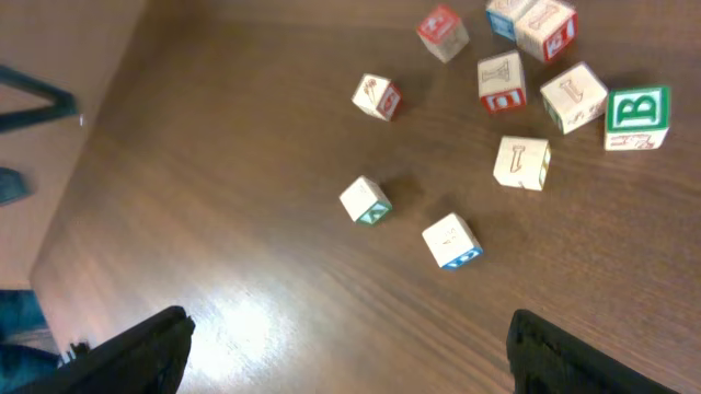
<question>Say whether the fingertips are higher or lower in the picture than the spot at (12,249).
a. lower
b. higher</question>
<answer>a</answer>
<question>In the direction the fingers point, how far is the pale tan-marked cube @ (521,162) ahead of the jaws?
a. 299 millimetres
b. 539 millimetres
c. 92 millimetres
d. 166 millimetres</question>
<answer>d</answer>
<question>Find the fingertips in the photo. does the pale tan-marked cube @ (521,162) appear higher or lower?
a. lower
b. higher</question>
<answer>b</answer>
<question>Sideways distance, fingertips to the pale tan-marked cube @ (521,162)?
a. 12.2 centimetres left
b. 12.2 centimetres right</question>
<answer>b</answer>
